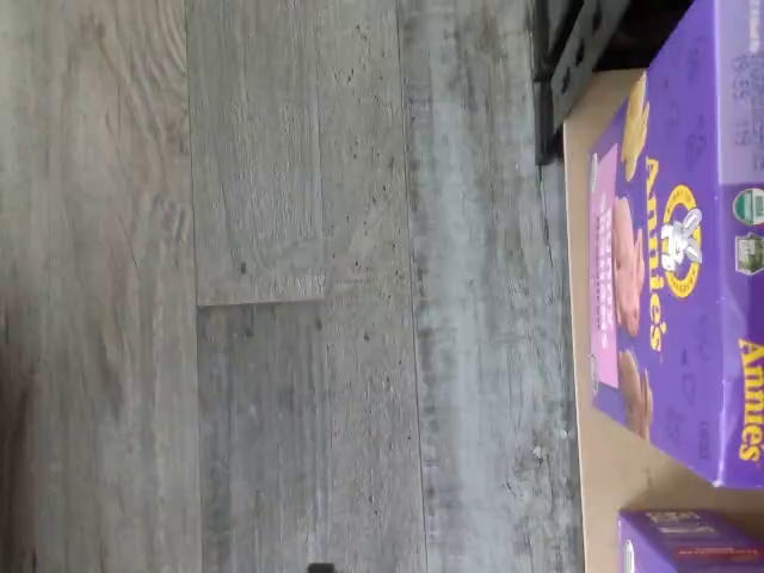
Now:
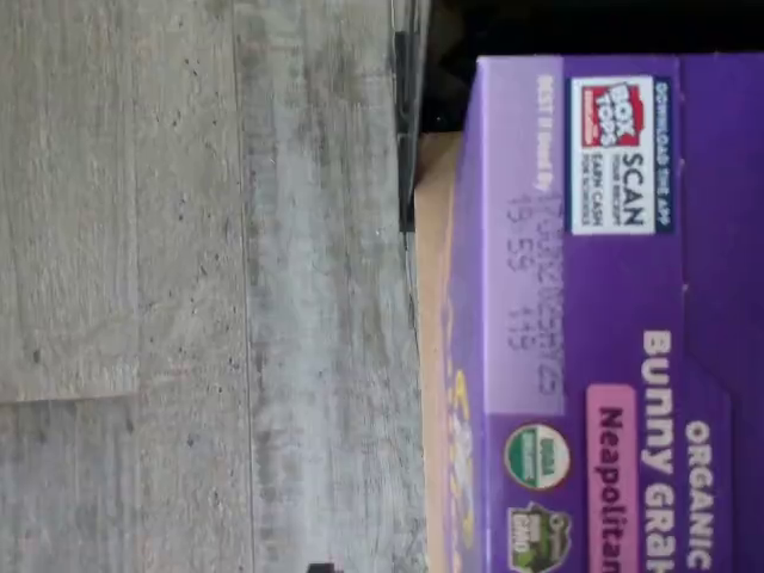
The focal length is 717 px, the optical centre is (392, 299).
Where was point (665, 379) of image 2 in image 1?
out of view
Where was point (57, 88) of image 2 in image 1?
[254, 53]
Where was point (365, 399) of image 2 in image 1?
[508, 304]
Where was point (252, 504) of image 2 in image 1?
[417, 387]
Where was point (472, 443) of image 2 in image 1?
[701, 214]
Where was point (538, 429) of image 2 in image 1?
[754, 190]
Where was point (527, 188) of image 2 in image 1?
[744, 50]
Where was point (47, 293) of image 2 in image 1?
[250, 218]
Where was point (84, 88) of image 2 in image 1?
[275, 52]
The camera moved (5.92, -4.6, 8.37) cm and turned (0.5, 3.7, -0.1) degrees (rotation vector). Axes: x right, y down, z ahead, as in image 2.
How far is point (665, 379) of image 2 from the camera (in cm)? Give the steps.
Same point in image 1: out of view, so can't triangulate
Depth by eye ≈ 10.9 cm
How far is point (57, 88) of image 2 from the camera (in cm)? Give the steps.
Same point in image 1: (254, 53)
Lens distortion: small
Corrected for the turn = (254, 53) rotated by (-0.5, -3.7, 0.1) degrees = (206, 56)
Parallax in x = 206 - 57 = 149 px
Pixels from centre = 206 - 392 = -186 px
Depth = (focal length * move right - pixels from centre * move ahead) / parallax = (717 * 5.92 - (-186) * 8.37) / 149 = (4244.64 - (-1556.82)) / 149 = 5801.46 / 149 = 38.9 cm
